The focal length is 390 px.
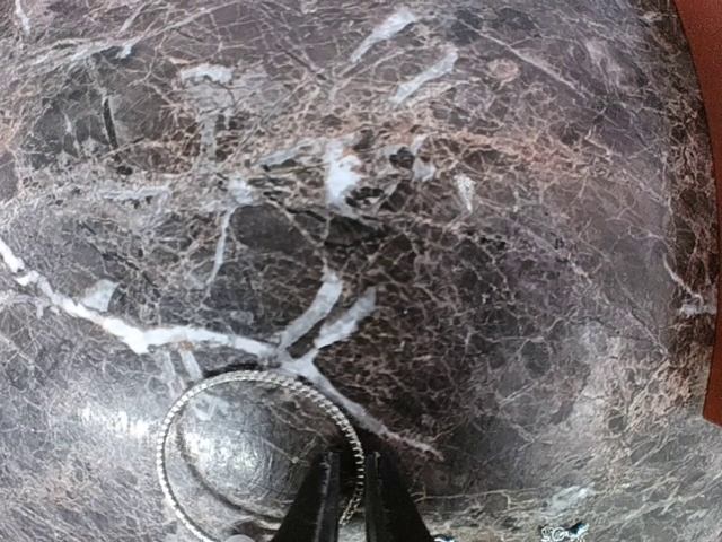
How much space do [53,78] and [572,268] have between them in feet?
0.551

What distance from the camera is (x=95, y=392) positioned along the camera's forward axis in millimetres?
95

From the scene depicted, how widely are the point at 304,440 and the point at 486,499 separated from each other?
57 mm

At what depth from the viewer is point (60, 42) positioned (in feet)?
0.290

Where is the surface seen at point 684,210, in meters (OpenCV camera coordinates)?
(0.106, -0.019, 0.090)

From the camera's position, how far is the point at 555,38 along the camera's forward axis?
88mm

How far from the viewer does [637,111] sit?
89mm

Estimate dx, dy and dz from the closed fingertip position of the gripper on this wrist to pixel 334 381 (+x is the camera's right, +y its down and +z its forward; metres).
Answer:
(-0.004, -0.025, 0.000)

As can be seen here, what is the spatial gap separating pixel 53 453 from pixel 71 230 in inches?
3.09

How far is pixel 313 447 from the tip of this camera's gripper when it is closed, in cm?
1.2

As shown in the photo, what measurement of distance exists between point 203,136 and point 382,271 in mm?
57

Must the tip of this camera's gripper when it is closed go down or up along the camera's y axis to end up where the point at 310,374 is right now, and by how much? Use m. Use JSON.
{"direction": "up", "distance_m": 0.026}

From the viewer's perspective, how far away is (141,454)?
0.315 ft

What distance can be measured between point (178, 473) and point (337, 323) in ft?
0.221

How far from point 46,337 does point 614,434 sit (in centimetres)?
18.0

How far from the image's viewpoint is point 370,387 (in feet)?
0.308

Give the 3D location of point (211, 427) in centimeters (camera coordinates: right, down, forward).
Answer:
(-3.8, 4.2, 9.5)

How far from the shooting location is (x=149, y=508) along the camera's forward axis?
0.097m

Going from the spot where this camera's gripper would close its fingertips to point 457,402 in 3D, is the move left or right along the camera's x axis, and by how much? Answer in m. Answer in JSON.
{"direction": "right", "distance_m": 0.027}

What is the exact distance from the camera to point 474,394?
94mm

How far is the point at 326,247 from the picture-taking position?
0.302 feet

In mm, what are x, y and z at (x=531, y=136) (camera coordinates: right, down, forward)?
(48, -36, 90)
